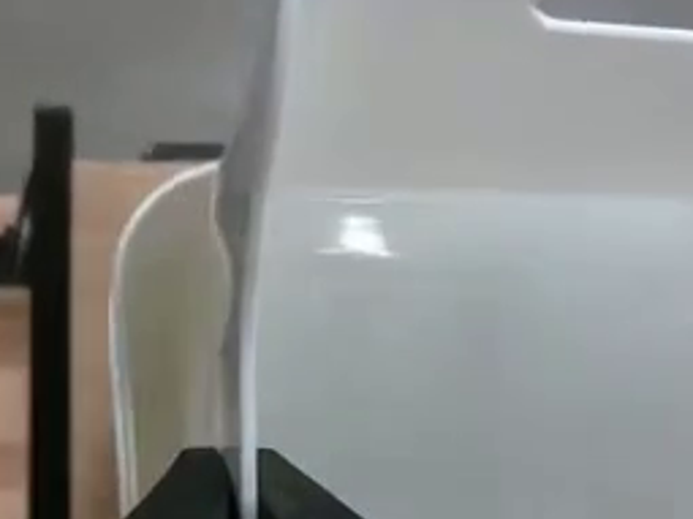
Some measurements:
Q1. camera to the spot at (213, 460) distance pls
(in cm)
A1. The camera is separated from the spot at (213, 460) by 9.8 centimetres.

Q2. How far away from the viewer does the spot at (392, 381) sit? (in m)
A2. The z-distance from the camera to the spot at (392, 381) is 0.193 metres.

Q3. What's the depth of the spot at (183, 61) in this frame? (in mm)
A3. The z-distance from the camera to the spot at (183, 61) is 1396 millimetres.

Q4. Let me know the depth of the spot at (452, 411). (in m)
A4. The range from the camera to the spot at (452, 411) is 0.195 metres.

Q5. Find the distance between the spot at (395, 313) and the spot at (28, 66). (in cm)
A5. Measured in 3D, the distance from the spot at (395, 313) to the spot at (28, 66) is 127.4 centimetres.

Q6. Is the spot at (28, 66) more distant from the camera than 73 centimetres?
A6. yes

